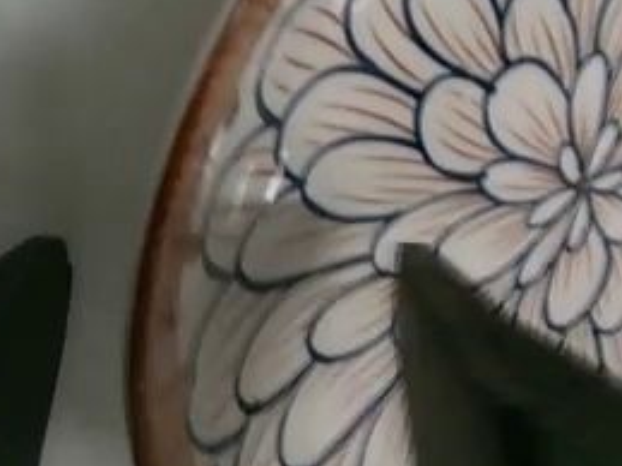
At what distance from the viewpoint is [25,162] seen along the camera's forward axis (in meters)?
0.143

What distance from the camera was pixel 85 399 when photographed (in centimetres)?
17.0

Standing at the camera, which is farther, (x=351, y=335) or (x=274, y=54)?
(x=351, y=335)

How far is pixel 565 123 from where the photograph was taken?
183mm

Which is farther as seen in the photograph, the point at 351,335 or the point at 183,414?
the point at 351,335

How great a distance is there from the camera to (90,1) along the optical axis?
136mm

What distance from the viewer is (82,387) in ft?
0.552

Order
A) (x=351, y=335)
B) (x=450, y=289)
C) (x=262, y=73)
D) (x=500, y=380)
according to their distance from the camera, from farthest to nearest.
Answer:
(x=351, y=335) > (x=262, y=73) > (x=450, y=289) > (x=500, y=380)

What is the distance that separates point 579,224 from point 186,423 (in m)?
0.094

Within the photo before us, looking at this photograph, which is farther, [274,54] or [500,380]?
[274,54]

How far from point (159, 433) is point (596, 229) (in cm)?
10.6

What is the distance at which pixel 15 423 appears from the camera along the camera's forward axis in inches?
4.69

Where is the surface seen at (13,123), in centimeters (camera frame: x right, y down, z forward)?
(-4.5, -1.6, 13.9)

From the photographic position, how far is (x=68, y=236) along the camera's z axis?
0.153 meters

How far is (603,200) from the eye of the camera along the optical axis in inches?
7.84

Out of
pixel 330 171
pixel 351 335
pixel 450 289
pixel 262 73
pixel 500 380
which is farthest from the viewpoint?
pixel 351 335

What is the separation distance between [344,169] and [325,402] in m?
0.048

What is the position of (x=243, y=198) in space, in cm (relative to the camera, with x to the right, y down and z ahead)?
(-1.1, -0.6, 14.8)

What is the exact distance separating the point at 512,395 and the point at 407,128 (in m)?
0.086

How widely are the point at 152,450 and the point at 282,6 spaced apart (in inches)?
2.69

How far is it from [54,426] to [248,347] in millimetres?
39

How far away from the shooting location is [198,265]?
144 millimetres

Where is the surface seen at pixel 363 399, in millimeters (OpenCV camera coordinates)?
(10, 33, 190)
